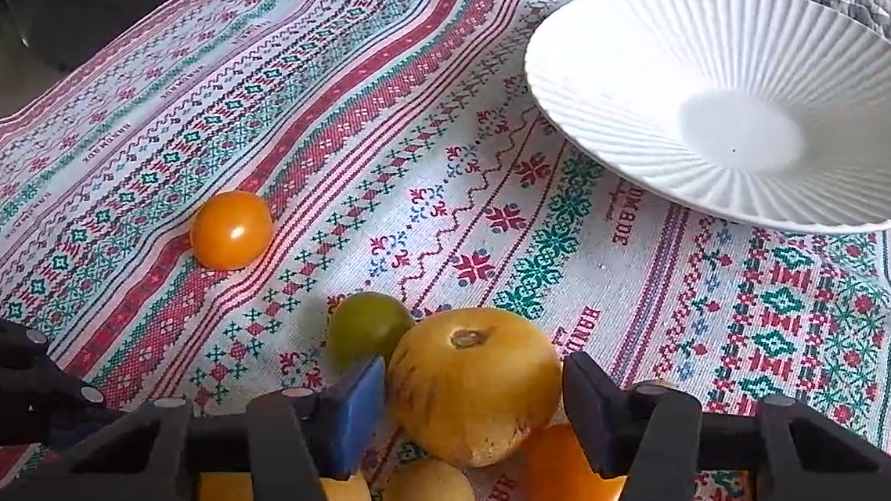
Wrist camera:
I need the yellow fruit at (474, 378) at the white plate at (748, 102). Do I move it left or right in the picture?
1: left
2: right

2: right

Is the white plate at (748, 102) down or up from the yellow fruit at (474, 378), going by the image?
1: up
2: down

1: up

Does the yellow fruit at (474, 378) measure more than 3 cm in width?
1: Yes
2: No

1: Yes

